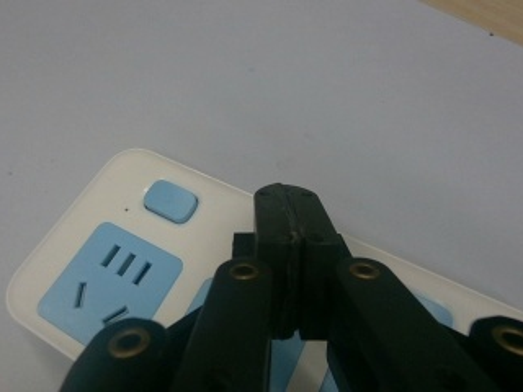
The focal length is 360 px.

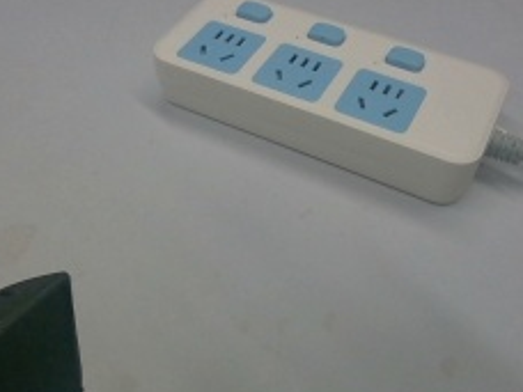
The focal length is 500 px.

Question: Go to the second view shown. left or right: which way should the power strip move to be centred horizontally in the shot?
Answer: Left

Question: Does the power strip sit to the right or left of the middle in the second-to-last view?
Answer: Left

